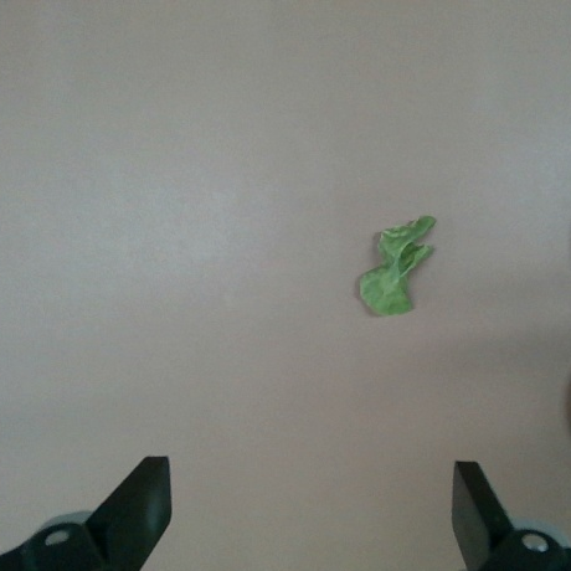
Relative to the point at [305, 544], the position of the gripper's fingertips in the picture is higher.
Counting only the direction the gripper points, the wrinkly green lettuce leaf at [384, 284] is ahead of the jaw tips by 426 millimetres.
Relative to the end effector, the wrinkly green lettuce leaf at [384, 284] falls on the right.
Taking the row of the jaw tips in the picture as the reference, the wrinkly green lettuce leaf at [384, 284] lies above it.
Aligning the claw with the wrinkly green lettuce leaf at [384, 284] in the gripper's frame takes 60 millimetres to the right and 47 millimetres up.
